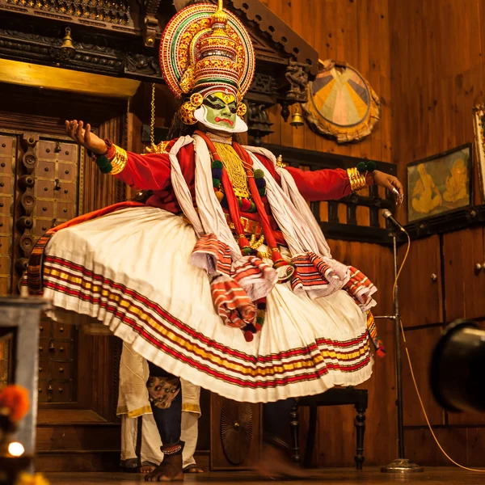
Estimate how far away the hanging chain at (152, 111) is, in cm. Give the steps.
Edge pixels: (153, 83), (152, 147)
Actual size parallel to the image plane ≈ 35.3 cm
Size in the image = √((153 - 152)² + (147 - 83)²) = 64 px
Focal length ≈ 800 px
Distance from the camera = focal length × actual size / size in the image = 800 × 35.3 / 64 = 441.2 cm
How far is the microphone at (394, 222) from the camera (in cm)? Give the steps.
Edge pixels: (381, 211), (406, 232)
Actual size parallel to the image plane ≈ 20.1 cm
Size in the image = √((406 - 381)² + (232 - 211)²) = 33 px
Distance from the camera = focal length × actual size / size in the image = 800 × 20.1 / 33 = 487.3 cm
